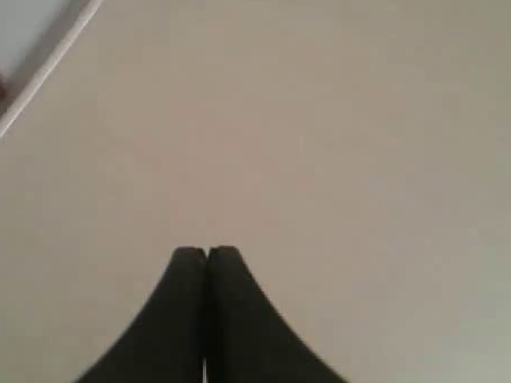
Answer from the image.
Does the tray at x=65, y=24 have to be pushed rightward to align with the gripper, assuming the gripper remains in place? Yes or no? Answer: Yes.
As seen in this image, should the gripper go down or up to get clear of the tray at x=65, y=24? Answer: down
